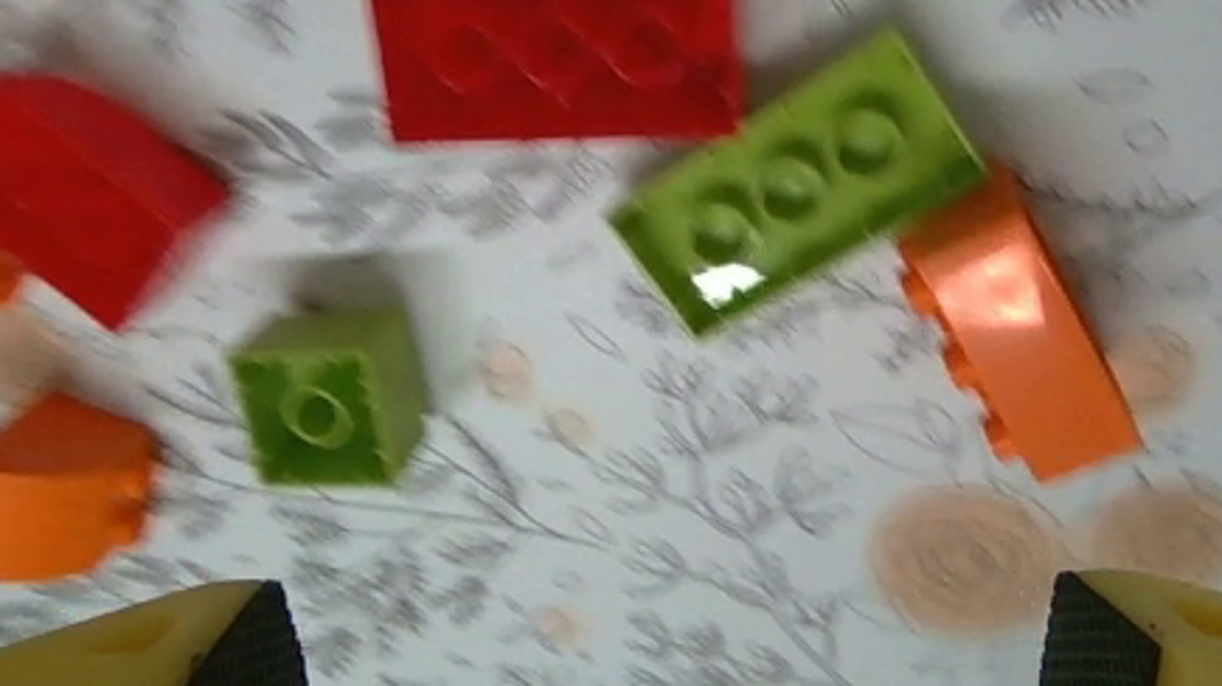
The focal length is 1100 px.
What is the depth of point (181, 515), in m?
0.267
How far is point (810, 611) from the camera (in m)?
0.245
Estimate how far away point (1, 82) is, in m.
0.210
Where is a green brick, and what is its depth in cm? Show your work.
Position in the image: (861, 150)
Edges: (658, 284), (943, 99)
Size in the image = √((943 - 658)² + (284 - 99)²) = 340 px
Actual size ≈ 6.2 cm
Distance = focal length × actual size / size in the image = 1100 × 6.2 / 340 = 20.1 cm
